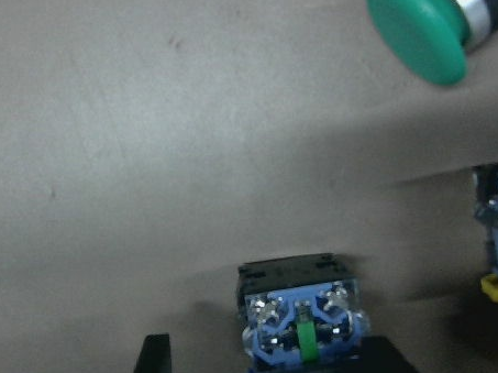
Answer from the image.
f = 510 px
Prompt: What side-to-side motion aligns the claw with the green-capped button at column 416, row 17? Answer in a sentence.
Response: Measured sideways from the fingers, the position of the green-capped button at column 416, row 17 is 3.6 centimetres right.

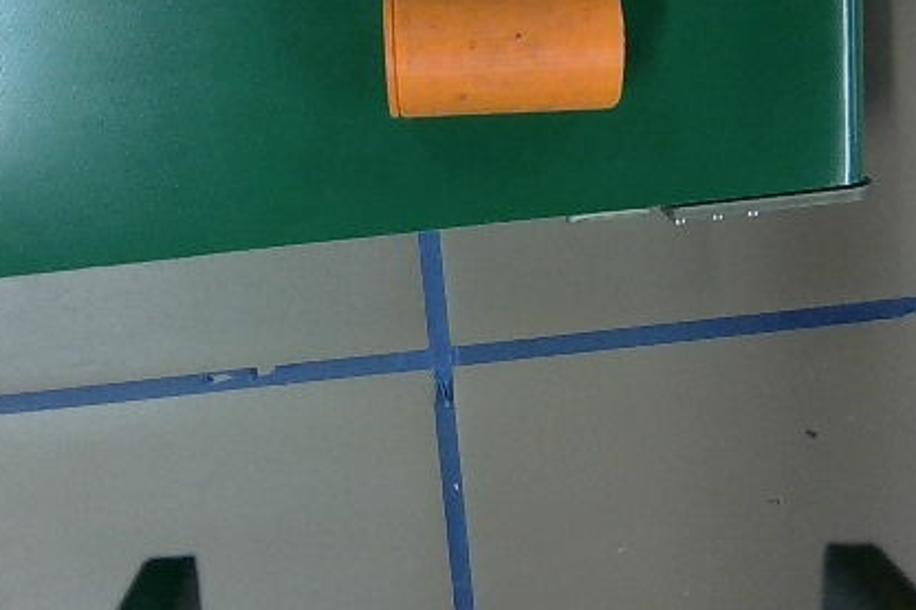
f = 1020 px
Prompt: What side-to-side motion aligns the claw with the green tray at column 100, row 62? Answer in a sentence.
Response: Measured sideways from the fingers, the position of the green tray at column 100, row 62 is 13.5 centimetres left.

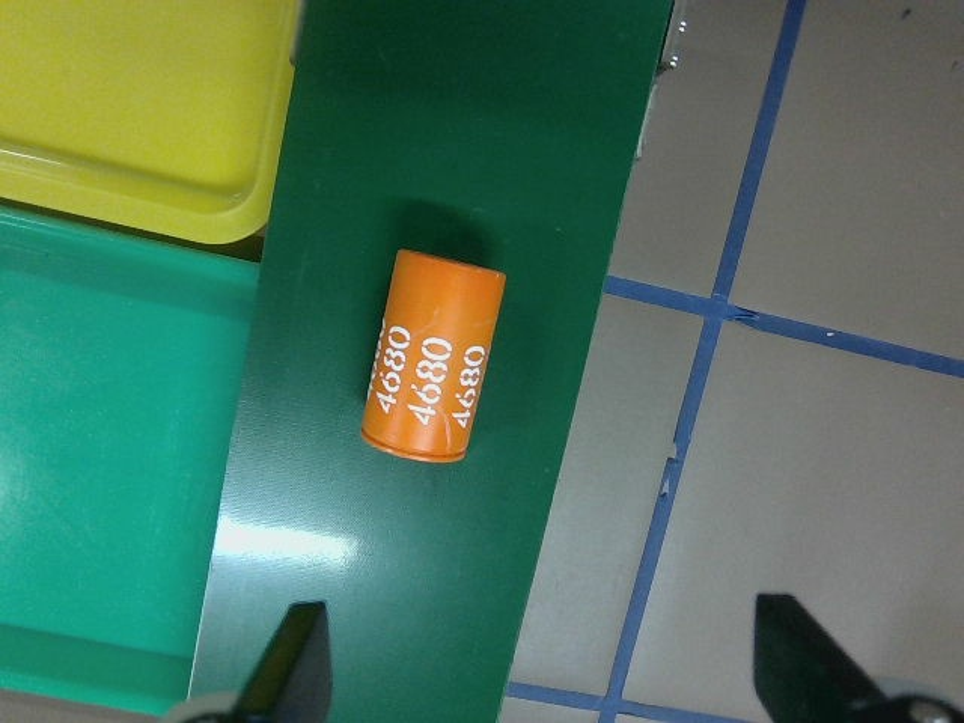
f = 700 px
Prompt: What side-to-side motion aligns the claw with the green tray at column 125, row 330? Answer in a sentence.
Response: Measured sideways from the fingers, the position of the green tray at column 125, row 330 is 20.2 centimetres left.

